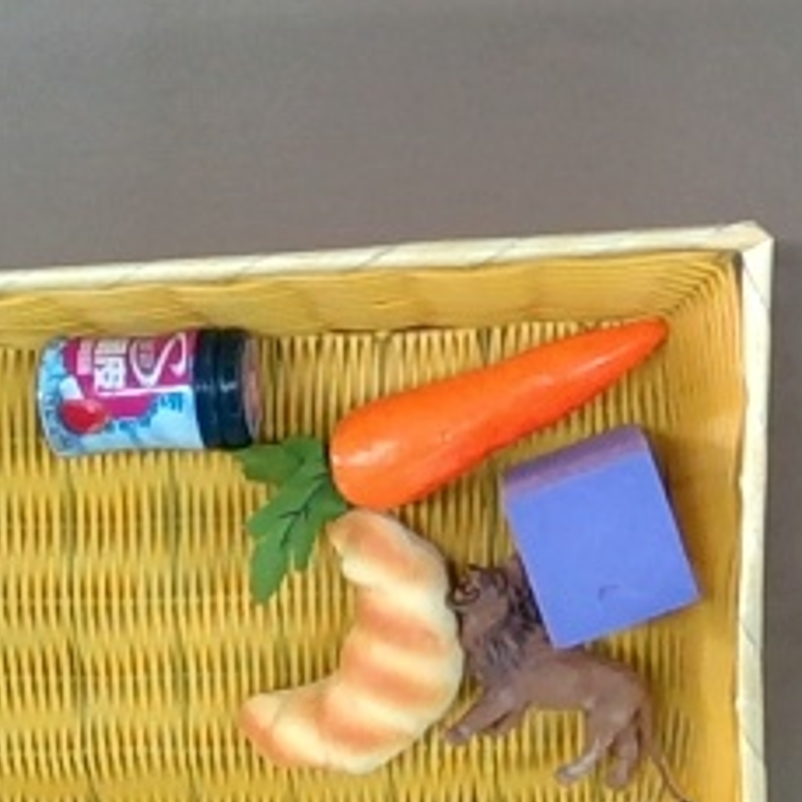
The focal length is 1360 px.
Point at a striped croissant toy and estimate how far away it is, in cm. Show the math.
Location: (393, 681)
Endpoints: (320, 765), (424, 539)
Size in pixels = √((424 − 320)² + (765 − 539)²) = 249 px
Real size ≈ 10.6 cm
Distance = focal length × real size ÷ size in pixels = 1360 × 10.6 ÷ 249 = 57.9 cm
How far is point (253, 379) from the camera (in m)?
0.54
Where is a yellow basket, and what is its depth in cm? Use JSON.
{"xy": [19, 642], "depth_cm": 58.4}
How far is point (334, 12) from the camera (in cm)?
53.9
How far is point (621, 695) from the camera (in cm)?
54.9
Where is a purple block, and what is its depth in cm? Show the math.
Location: (590, 506)
Endpoints: (567, 450), (630, 625)
Size in pixels = √((630 − 567)² + (625 − 450)²) = 186 px
Real size ≈ 7.0 cm
Distance = focal length × real size ÷ size in pixels = 1360 × 7.0 ÷ 186 = 51.2 cm
